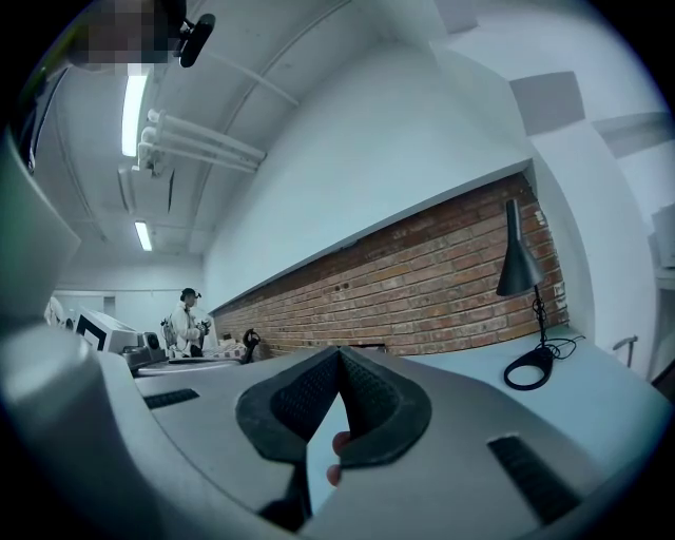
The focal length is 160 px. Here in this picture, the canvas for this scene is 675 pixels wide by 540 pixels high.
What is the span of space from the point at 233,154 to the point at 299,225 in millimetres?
1281

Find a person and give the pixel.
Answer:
(188,321)

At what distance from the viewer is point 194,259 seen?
3.473m

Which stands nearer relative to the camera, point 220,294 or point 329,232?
point 329,232

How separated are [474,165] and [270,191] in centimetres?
148.6

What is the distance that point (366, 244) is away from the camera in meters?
0.885

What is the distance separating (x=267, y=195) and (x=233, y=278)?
3.947 ft

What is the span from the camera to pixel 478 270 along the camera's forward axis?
21.78 inches

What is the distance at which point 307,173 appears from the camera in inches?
39.81

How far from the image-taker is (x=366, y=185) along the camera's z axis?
738 millimetres

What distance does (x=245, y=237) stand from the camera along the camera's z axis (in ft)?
5.335

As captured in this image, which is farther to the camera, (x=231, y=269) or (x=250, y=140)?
(x=231, y=269)

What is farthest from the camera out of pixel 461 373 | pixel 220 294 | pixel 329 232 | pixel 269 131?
pixel 220 294

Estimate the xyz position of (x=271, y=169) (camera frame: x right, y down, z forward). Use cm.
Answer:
(-67.6, -96.6, 134.5)

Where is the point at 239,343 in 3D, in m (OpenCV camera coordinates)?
(-1.536, 1.152, 2.062)

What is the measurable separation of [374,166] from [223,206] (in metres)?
2.859

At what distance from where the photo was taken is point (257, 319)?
1.692 m

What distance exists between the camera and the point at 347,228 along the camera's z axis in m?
0.803
